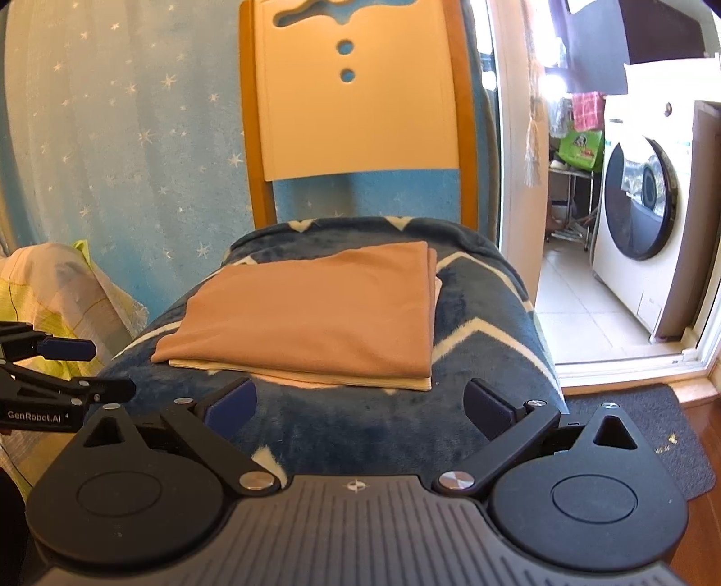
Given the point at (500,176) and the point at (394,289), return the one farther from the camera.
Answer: The point at (500,176).
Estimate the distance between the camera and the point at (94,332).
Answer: About 19.2 inches.
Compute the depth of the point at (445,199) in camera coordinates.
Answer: About 21.3 inches.
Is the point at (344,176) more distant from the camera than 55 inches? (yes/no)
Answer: No.
